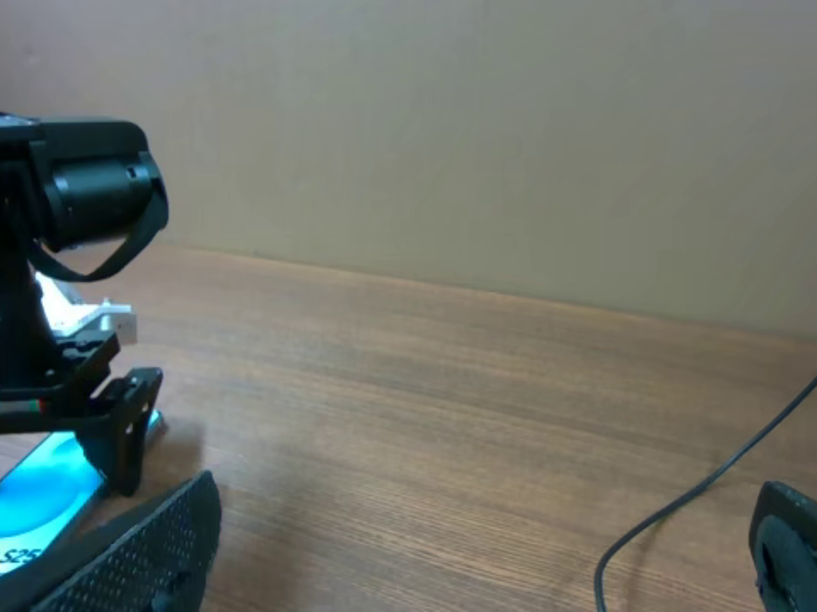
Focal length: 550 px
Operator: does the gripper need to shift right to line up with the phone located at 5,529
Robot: No
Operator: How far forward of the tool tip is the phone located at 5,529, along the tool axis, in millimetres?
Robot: In the gripper's forward direction, the gap from the tips to the phone located at 5,529 measures 145 mm.
